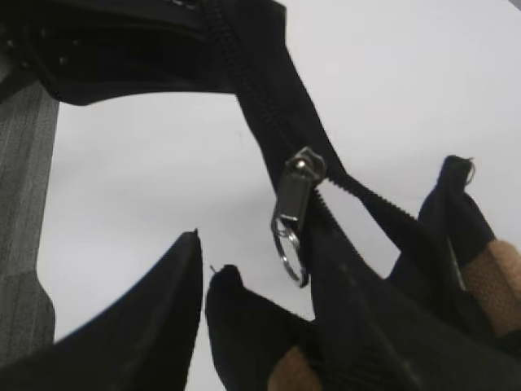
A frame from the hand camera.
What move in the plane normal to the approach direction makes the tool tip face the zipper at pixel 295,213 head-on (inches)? right: 0.4 inches, then up: 0.7 inches
